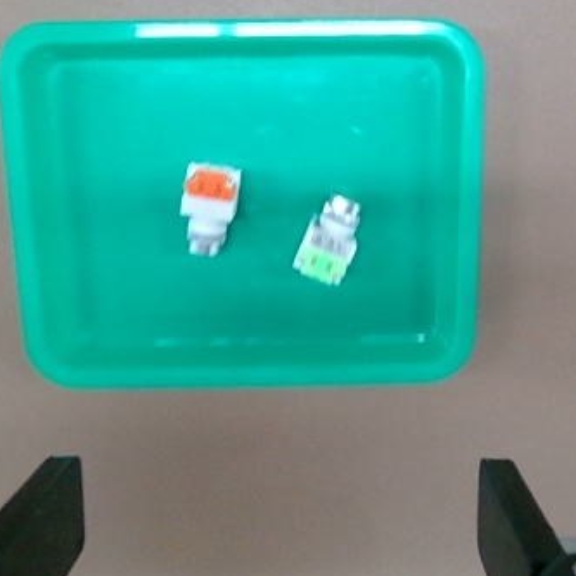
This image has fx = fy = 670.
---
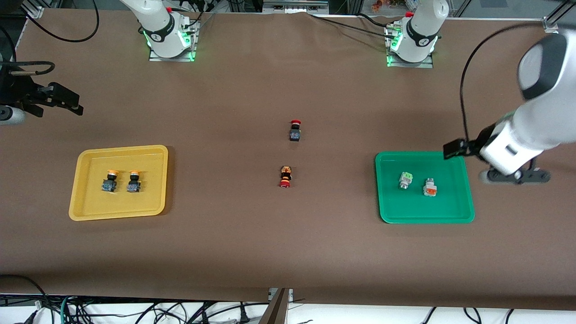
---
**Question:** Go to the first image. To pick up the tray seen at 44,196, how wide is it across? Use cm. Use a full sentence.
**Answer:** The physical width of the tray seen at 44,196 comes out to 33.2 centimetres.

